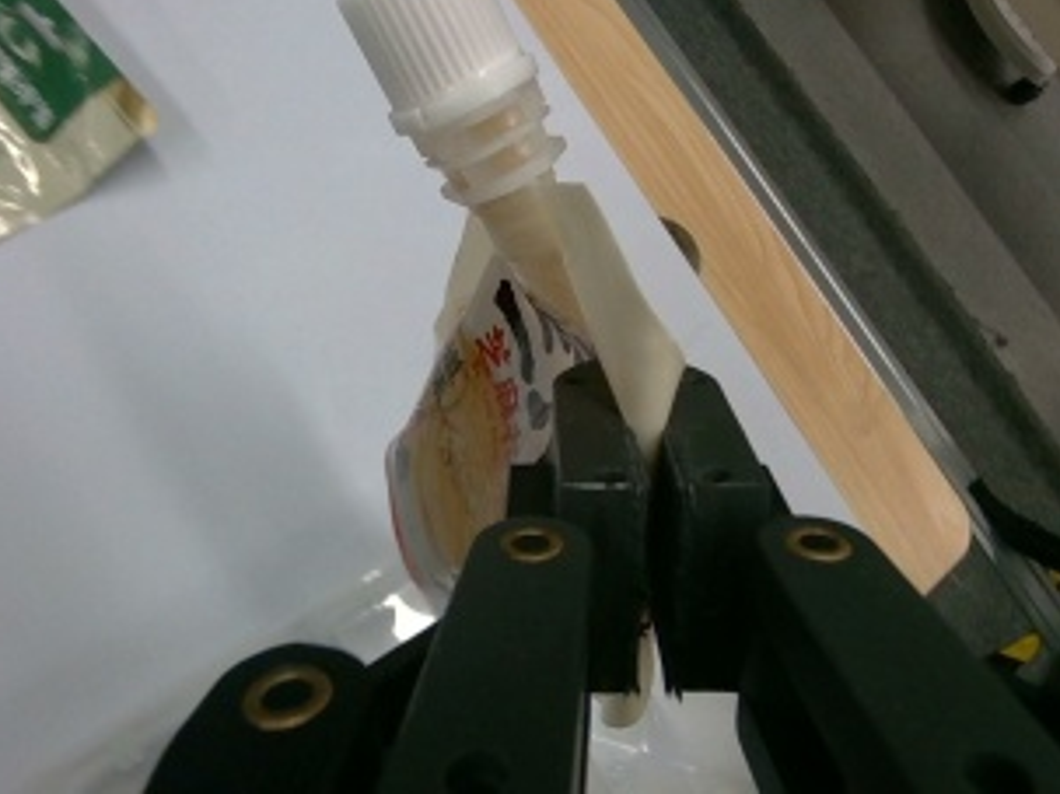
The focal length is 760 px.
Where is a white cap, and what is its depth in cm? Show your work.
Pixel: (421, 12)
Edge pixels: (373, 67), (498, 5)
Span in the image = √((498 - 373)² + (67 - 5)²) = 140 px
True span ≈ 1.7 cm
Distance = focal length × true span / span in the image = 760 × 1.7 / 140 = 9.2 cm
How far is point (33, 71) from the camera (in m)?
0.327
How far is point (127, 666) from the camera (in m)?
0.283
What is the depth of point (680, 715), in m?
0.341
